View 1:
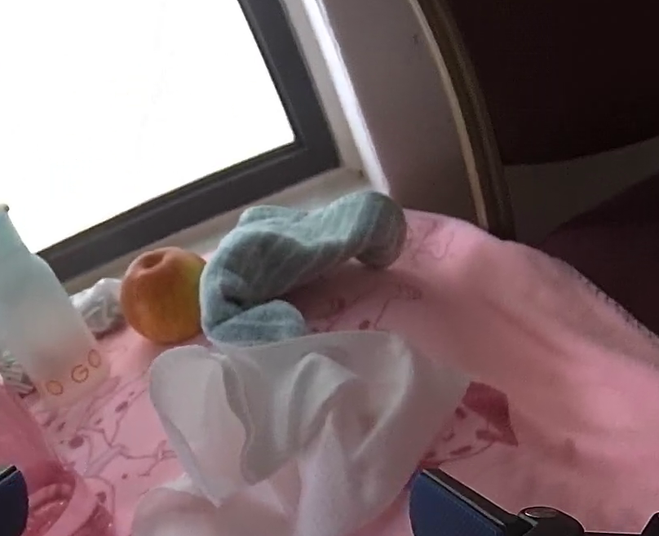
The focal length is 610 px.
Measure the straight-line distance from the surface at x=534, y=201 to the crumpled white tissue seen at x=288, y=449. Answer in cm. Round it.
27cm.
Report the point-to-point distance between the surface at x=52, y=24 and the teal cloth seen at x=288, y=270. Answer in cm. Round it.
40cm.
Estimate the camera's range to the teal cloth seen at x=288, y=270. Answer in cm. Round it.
41cm.
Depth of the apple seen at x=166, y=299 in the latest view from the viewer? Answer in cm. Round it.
43cm.
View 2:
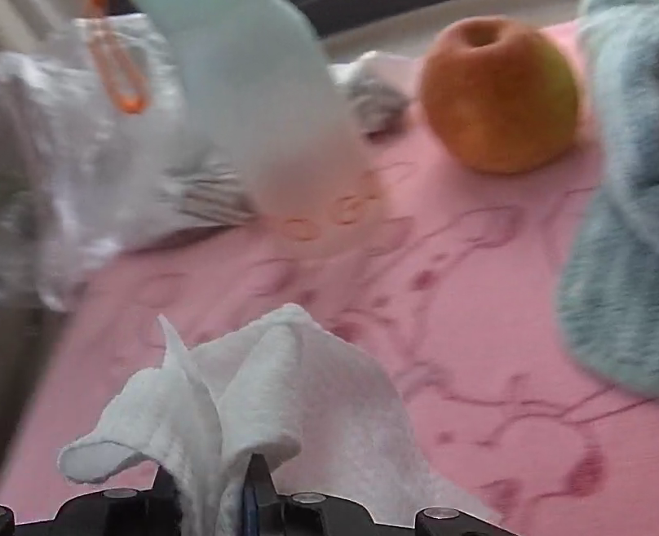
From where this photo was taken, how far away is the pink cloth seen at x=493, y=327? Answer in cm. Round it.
22cm.
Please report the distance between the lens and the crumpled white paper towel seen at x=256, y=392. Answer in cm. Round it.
12cm.
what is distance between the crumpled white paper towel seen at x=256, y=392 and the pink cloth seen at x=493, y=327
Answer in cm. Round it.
12cm.
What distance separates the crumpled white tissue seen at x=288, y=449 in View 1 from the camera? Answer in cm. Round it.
28cm.
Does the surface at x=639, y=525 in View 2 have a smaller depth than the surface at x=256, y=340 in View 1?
Yes.
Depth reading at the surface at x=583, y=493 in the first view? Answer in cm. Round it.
24cm.
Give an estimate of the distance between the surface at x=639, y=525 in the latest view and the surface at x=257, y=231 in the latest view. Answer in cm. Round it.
23cm.
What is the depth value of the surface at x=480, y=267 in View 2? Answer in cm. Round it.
24cm.
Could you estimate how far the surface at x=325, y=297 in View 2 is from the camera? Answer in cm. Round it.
26cm.
